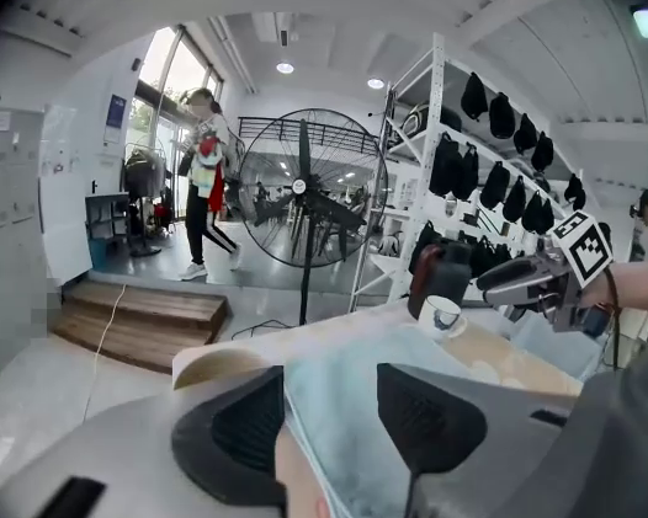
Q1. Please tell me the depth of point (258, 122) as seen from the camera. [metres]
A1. ~5.48 metres.

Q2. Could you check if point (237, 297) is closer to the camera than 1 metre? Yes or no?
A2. No.

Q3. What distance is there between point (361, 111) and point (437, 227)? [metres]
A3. ~6.72 metres.

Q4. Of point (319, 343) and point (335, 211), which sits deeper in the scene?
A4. Point (335, 211).

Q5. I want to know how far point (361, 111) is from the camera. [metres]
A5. ~5.40 metres.

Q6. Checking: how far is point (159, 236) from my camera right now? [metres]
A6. ~2.69 metres.

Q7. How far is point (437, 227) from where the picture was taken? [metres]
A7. ~0.82 metres.

